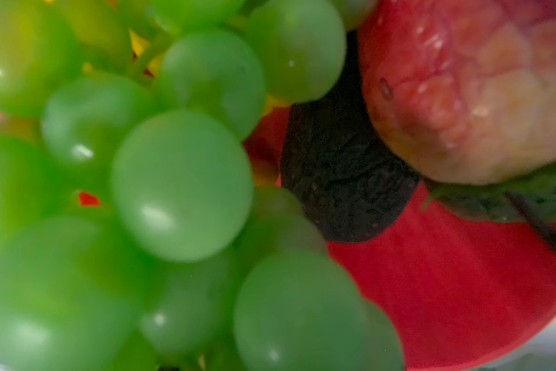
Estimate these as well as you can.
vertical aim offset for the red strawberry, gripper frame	Up 8.2 cm.
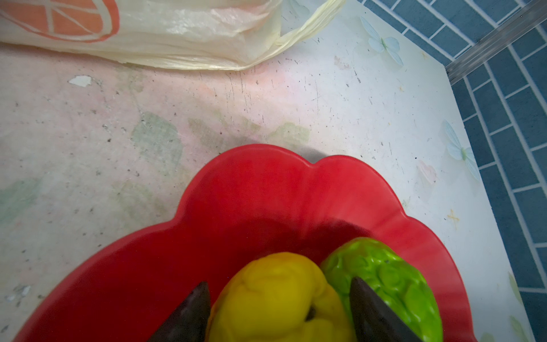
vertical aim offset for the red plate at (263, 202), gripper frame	Up 1.3 cm.
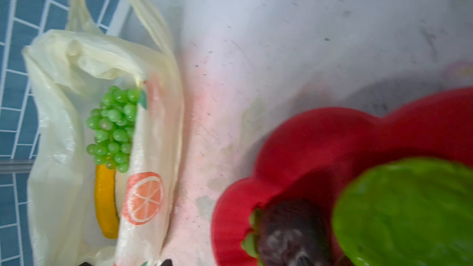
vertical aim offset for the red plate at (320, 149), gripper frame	Up 2.9 cm.
